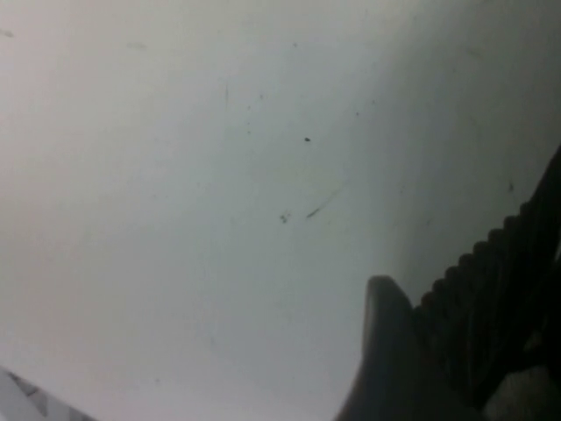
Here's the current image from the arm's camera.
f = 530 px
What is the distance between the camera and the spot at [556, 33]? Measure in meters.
0.164 m
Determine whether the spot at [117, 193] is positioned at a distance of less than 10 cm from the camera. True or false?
False
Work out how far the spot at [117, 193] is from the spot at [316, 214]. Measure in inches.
3.2 in
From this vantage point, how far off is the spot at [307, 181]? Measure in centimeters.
19.1 cm
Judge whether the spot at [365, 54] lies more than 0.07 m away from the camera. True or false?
True
